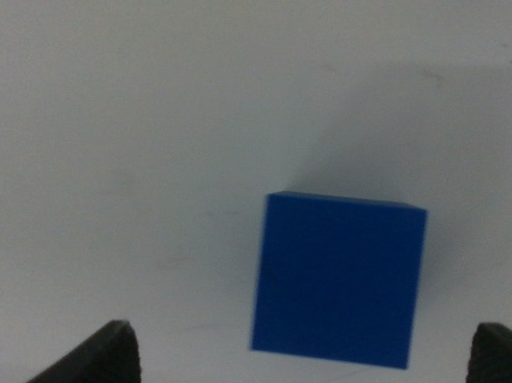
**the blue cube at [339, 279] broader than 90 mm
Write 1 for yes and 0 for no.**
0

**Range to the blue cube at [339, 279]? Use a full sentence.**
The camera's distance to the blue cube at [339, 279] comes out to 161 mm.

